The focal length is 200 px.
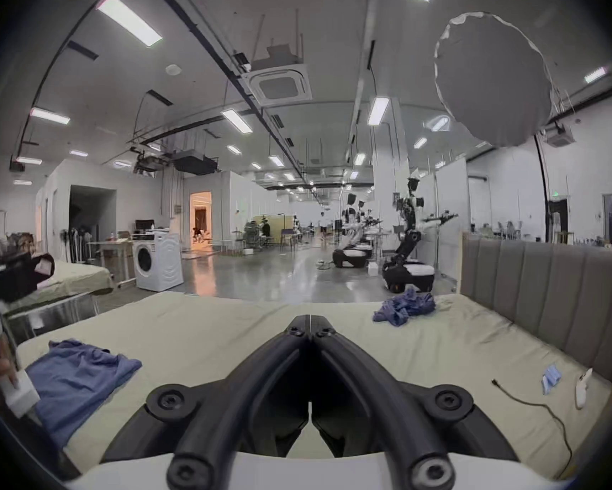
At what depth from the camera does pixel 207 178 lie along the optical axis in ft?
23.61

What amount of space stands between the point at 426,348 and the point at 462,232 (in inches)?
31.82

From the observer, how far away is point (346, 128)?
24.066 ft

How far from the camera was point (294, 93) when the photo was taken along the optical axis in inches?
117.07

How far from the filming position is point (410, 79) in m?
4.09

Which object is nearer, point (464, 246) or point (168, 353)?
point (168, 353)

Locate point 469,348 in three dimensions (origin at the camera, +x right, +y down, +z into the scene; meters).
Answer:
(0.553, 0.363, 0.480)

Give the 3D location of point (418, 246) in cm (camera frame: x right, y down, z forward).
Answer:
(244.1, 6.3, 394.3)

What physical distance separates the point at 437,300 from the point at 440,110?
8.14 m

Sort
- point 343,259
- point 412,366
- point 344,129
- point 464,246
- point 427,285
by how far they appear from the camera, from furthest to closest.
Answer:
point 344,129
point 343,259
point 427,285
point 464,246
point 412,366

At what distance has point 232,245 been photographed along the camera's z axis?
7.21 meters

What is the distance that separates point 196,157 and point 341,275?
6109 mm

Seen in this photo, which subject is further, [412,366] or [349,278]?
[349,278]

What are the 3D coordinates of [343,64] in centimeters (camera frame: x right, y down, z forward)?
(99.2, -479.1, 388.2)

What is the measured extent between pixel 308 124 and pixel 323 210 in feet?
11.91

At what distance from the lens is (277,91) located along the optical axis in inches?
112.89

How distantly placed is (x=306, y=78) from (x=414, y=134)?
6.82 metres

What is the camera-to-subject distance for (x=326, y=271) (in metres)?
3.98

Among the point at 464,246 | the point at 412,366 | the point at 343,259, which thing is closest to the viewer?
the point at 412,366

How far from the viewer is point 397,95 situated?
5.08 meters

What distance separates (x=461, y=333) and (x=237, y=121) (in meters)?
5.27

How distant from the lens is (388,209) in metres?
5.92

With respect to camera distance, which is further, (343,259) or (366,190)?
(366,190)
